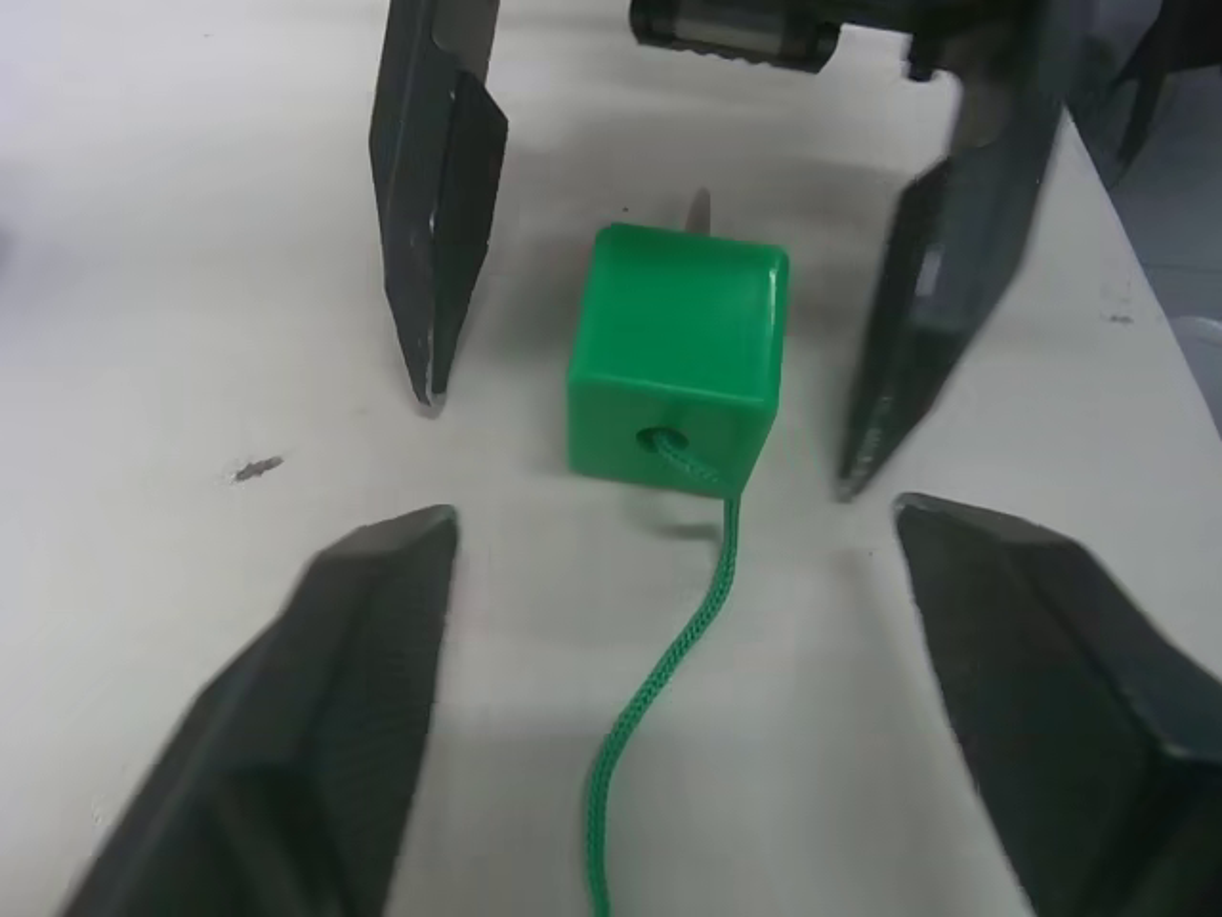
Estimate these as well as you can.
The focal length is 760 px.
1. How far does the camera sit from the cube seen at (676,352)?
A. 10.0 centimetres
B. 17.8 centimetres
A.
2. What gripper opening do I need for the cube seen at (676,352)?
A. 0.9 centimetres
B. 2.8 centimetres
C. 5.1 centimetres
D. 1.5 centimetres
B.
